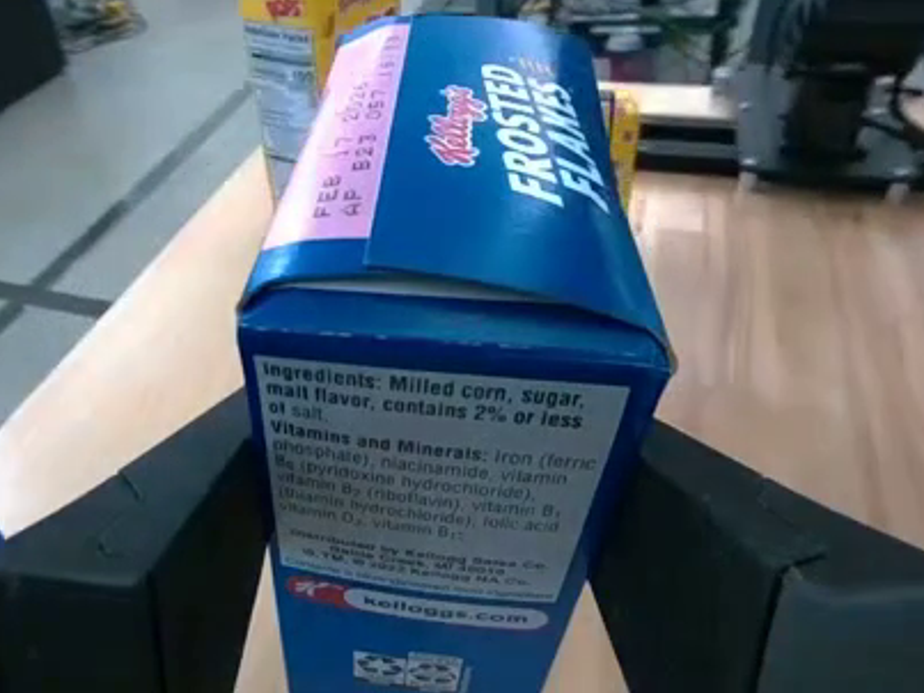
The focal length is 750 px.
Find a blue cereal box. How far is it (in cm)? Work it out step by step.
Location: (452, 329)
Edge pixels: (247, 387), (660, 326)
Size in the image = √((660 − 247)² + (387 − 326)²) = 417 px
Actual size ≈ 4.1 cm
Distance from the camera = focal length × actual size / size in the image = 750 × 4.1 / 417 = 7.4 cm
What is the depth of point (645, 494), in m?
0.078
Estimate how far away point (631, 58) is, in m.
2.316
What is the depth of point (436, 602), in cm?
9.7
